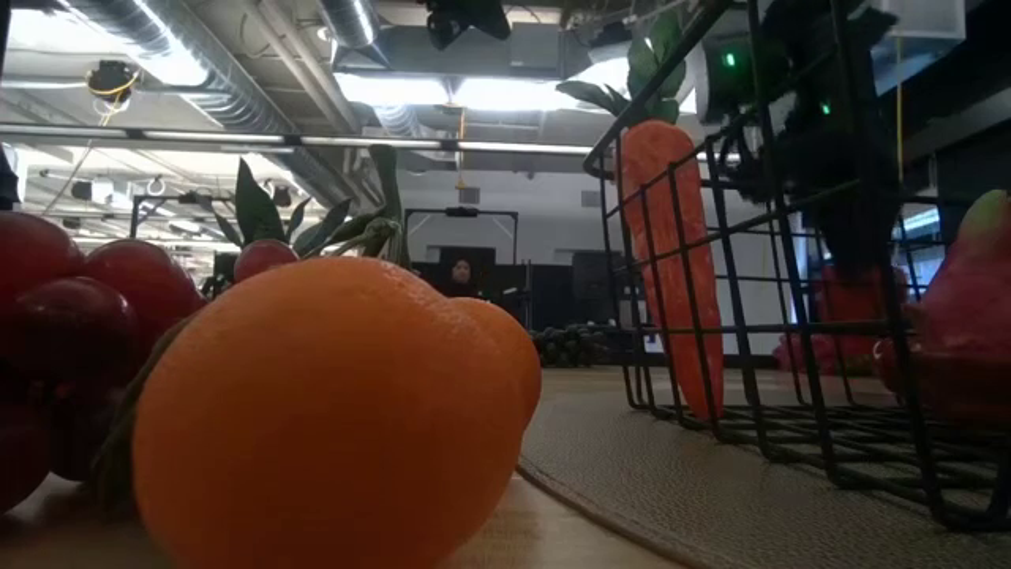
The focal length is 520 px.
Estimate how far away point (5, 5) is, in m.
0.410
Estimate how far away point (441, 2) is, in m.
0.475
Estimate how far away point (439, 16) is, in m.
0.485
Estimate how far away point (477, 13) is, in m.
0.454
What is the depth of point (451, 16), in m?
0.477
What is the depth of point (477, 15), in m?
0.456
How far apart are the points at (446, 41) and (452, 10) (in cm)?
8.5
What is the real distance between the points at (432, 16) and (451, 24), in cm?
2.9
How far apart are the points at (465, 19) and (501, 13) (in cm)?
3.6
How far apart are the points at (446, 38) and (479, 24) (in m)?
0.100
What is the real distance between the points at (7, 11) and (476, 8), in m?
0.376
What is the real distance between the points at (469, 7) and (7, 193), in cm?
40.2
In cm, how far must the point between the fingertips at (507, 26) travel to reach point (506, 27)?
0.5
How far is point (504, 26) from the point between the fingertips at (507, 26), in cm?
0.6
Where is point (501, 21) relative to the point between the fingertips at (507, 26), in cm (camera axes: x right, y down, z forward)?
-0.6, -0.2, -0.5
